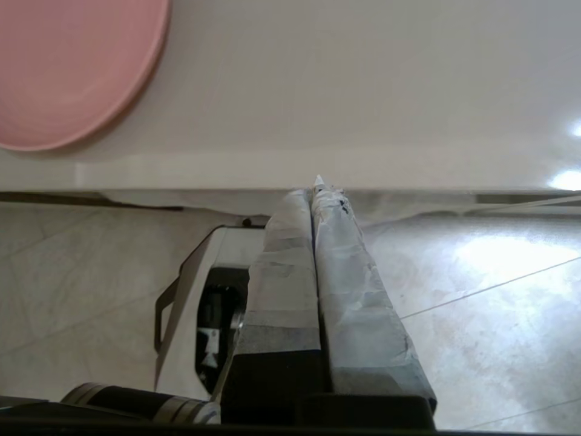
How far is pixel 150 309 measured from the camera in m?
1.257

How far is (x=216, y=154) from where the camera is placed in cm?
25.0

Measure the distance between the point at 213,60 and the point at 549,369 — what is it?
3.665 ft

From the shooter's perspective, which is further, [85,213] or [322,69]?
[85,213]

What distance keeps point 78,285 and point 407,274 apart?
1087 mm

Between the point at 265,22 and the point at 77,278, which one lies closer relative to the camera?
the point at 265,22

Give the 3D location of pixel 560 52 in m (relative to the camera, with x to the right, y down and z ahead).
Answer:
(0.139, -0.085, 0.203)

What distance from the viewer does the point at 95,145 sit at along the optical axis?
270 mm

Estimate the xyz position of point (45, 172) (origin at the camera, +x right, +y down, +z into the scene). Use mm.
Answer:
(-182, -34, 281)

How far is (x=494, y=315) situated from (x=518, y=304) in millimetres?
64

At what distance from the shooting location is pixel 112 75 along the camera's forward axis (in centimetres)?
25.5

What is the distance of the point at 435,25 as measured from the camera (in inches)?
8.52

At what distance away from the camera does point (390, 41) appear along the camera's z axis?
0.729 feet

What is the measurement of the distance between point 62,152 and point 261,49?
0.533ft

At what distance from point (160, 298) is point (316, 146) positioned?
90.3cm

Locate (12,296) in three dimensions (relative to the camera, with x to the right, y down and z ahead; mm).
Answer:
(-1024, 288, 1385)

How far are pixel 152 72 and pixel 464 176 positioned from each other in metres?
0.207

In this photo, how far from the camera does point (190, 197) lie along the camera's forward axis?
10.76 inches

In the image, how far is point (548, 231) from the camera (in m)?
0.981

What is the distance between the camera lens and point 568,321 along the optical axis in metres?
0.969

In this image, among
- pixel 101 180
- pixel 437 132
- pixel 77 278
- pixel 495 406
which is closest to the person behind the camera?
pixel 437 132

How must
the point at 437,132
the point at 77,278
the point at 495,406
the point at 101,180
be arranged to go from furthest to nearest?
the point at 77,278 > the point at 495,406 > the point at 101,180 > the point at 437,132

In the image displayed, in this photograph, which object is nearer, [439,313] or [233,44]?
[233,44]
